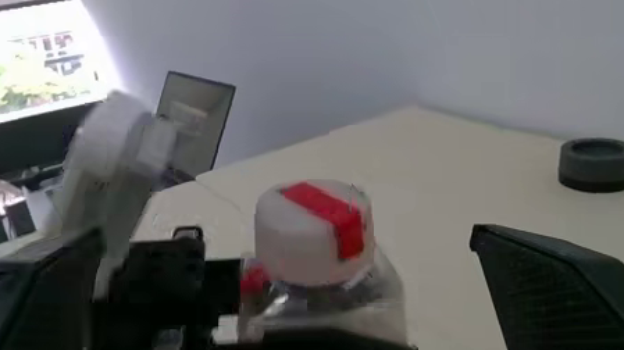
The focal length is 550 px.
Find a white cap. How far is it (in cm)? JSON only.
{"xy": [316, 222], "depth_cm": 16.1}
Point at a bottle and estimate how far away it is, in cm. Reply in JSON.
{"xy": [359, 295], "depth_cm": 17.0}
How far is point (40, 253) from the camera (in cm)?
8.3
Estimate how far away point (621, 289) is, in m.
0.070
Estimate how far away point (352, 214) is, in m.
0.161
